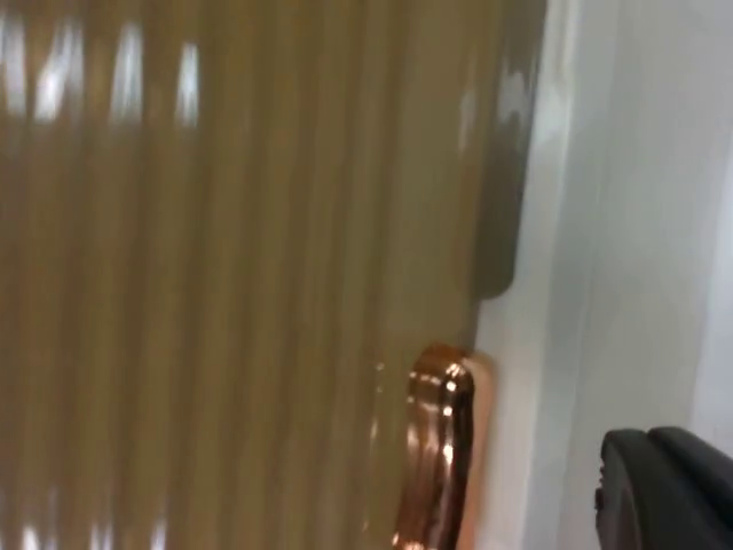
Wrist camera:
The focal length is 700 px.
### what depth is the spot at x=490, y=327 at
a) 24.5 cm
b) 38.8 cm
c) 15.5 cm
c

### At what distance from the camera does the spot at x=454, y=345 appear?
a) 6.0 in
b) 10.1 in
a

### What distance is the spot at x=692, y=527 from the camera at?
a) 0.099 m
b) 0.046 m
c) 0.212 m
a

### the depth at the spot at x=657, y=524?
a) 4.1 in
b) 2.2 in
a

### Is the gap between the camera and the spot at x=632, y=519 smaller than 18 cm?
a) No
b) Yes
b

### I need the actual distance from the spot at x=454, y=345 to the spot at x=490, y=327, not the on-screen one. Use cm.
1.0 cm

